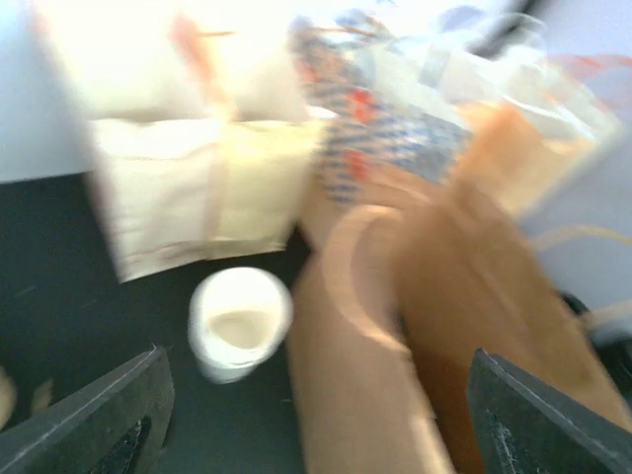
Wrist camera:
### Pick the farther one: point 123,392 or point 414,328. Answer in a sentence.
The farther one is point 414,328.

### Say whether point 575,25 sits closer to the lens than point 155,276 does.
no

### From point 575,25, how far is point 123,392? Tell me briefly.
Roughly 873 millimeters in a straight line.

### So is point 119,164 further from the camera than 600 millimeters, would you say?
no

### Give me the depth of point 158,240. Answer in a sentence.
I'd say 484 millimeters.

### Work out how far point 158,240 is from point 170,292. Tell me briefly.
Somewhere around 87 millimeters.

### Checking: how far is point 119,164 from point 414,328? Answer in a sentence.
I'd say 369 millimeters.

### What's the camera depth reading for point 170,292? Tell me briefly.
Looks like 533 millimeters.

